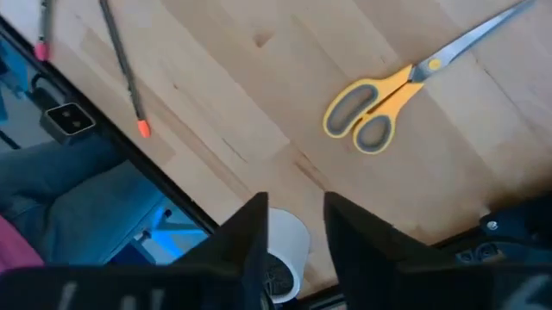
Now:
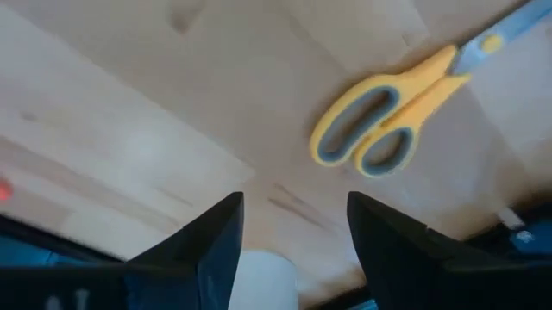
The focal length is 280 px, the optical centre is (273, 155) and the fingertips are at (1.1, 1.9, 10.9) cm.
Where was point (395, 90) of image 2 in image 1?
[375, 88]
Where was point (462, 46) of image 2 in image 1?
[417, 64]
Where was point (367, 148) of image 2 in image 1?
[360, 127]
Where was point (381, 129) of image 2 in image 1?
[369, 114]
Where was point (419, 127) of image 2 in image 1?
[395, 116]
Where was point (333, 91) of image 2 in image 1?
[339, 87]
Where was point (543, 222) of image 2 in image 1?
[507, 213]
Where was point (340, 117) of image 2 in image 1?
[341, 103]
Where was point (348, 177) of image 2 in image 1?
[349, 151]
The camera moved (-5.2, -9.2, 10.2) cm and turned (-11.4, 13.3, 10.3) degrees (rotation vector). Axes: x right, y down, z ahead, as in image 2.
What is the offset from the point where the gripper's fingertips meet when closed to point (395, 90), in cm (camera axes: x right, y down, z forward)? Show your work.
Same point in image 1: (375, 88)
Lens distortion: small
Corrected for the turn = (375, 88) rotated by (11.4, -13.3, -10.3) degrees = (292, 18)
Parallax in x = 292 - 395 = -103 px
Pixels from centre = 292 - 273 = 19 px
Depth = (focal length * move right - pixels from centre * move ahead) / parallax = (280 * (-5.2) - 19 * 10.2) / (-103) = (-1456 - 193.8) / (-103) = -1649.8 / (-103) = 16.0 cm
Right of the camera = (x - centre x) * depth / focal length = (395 - 273) * 16.0 / 280 = 7.0 cm
Down from the camera = (y - centre y) * depth / focal length = (90 - 155) * 16.0 / 280 = -3.7 cm
Offset = (right, down, depth) - fingertips = (7.0, -3.7, 16.0) - (1.1, 1.9, 10.9) = (5.9, -5.6, 5.1) cm
Would the fingertips close on that exact spot? no
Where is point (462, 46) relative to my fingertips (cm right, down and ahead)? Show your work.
Same point in image 1: (417, 64)
Lens distortion: small
Corrected for the turn = (417, 64) rotated by (11.4, -13.3, -10.3) degrees = (329, -12)
Parallax in x = 329 - 462 = -133 px
Pixels from centre = 329 - 273 = 56 px
Depth = (focal length * move right - pixels from centre * move ahead) / parallax = (280 * (-5.2) - 56 * 10.2) / (-133) = (-1456 - 571.2) / (-133) = -2027.2 / (-133) = 15.2 cm
Right of the camera: about 10.4 cm
Down from the camera: about -6.1 cm
Offset = (right, down, depth) - fingertips = (10.4, -6.1, 15.2) - (1.1, 1.9, 10.9) = (9.3, -8.0, 4.3) cm
Would the fingertips close on that exact spot? no
